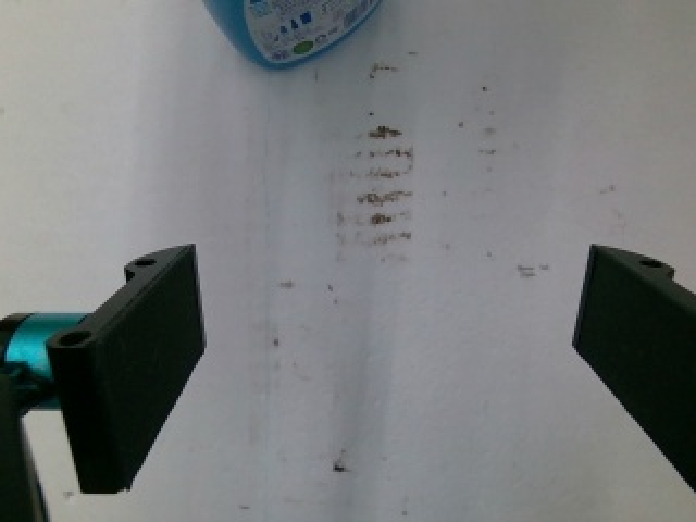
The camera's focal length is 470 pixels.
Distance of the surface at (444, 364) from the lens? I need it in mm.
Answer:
about 250 mm
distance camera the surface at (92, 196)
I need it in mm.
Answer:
about 261 mm
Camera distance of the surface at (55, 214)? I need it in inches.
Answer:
about 10.4 in
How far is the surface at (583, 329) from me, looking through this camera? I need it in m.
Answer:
about 0.111 m
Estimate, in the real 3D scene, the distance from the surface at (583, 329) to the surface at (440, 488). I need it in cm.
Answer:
about 17.8 cm
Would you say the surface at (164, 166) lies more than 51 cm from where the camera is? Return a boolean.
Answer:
false
